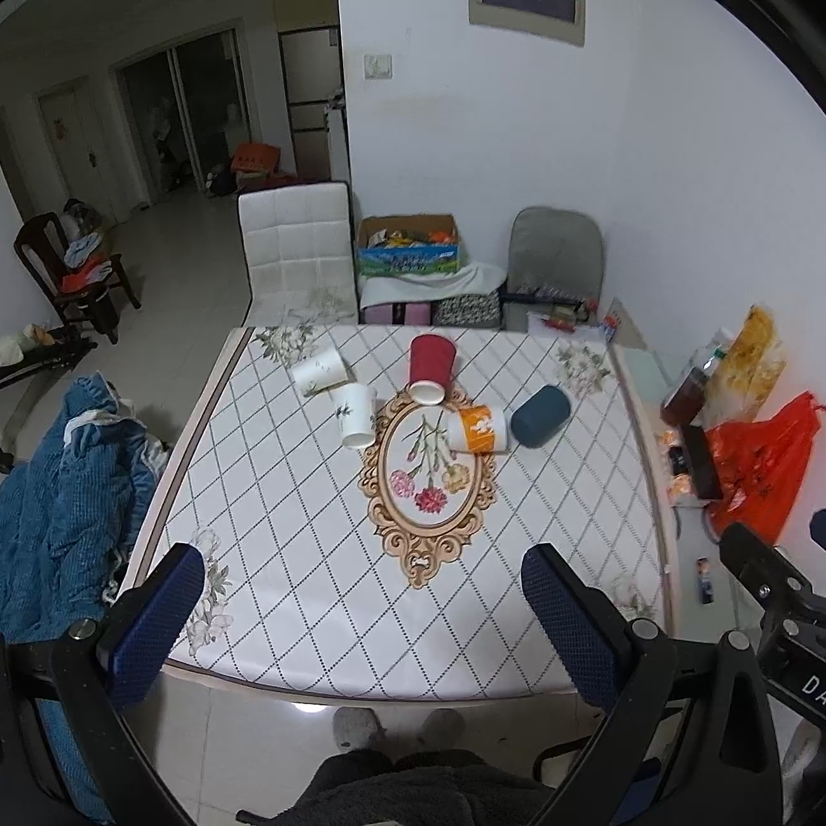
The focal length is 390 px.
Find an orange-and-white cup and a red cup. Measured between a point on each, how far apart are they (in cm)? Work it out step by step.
Orange-and-white cup: at (472, 428), depth ~ 58.3 cm
Red cup: at (433, 354), depth ~ 67.7 cm
Gap in the image plane ~ 14.0 cm
Depth gap = 67.7 - 58.3 = 9.4 cm
Distance = sqrt(gap in the image plane**2 + depth gap**2) = sqrt(14.0**2 + 9.4**2) = 16.9 cm
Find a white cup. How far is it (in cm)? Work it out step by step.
Pixel: (352, 399)
Opposite edges: (350, 384), (365, 448)
Apparent span = sqrt((365 - 350)**2 + (448 - 384)**2) = 66 px
Physical span ~ 10.9 cm
Depth = focal length * physical span / apparent span = 390 * 10.9 / 66 = 64.4 cm
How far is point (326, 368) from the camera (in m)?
0.688
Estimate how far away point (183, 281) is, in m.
2.451
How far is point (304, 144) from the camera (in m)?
3.089
